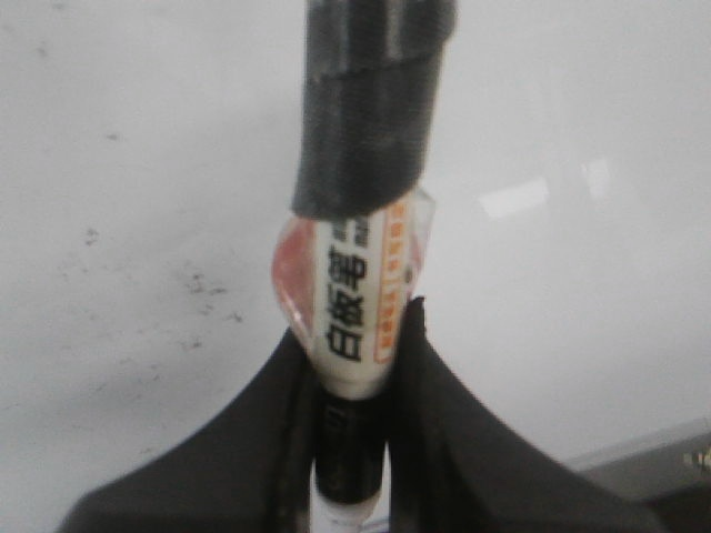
### Of the spot at (669, 234) and the spot at (284, 84), which has the smaller depth?
Options: the spot at (669, 234) | the spot at (284, 84)
the spot at (284, 84)

### hey which is further back, the spot at (508, 399) or the spot at (650, 144)
Options: the spot at (650, 144) | the spot at (508, 399)
the spot at (508, 399)

### What is the depth value of the spot at (487, 416)?
Options: 3.3 inches | 6.1 inches
3.3 inches

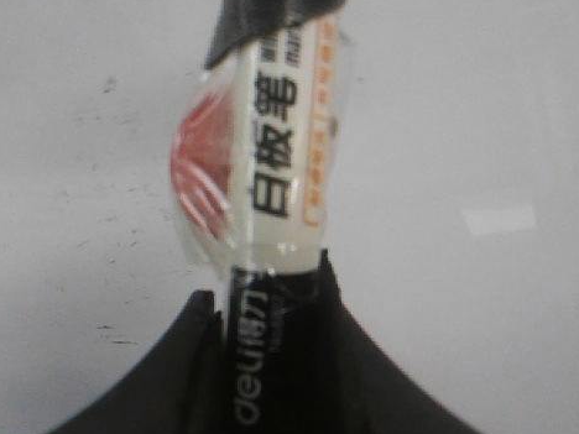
### Of the spot at (308, 234) and the spot at (340, 224), which has the smaller depth?
Options: the spot at (340, 224) | the spot at (308, 234)
the spot at (308, 234)

### What is the depth value of the spot at (12, 381)?
Options: 12.9 inches | 8.1 inches | 3.3 inches | 5.2 inches
12.9 inches

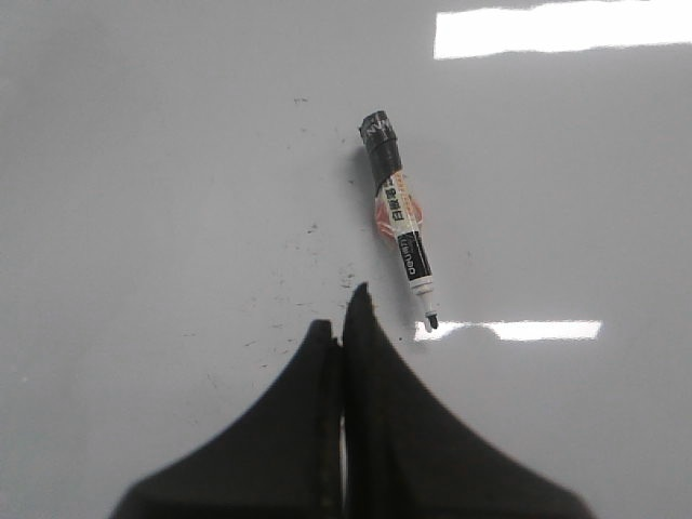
### Of the spot at (149, 122) and the spot at (642, 464), which has the smaller depth?
Options: the spot at (642, 464) | the spot at (149, 122)
the spot at (642, 464)

### What is the depth value of the spot at (386, 157)?
Options: 21.7 inches | 12.8 inches
12.8 inches

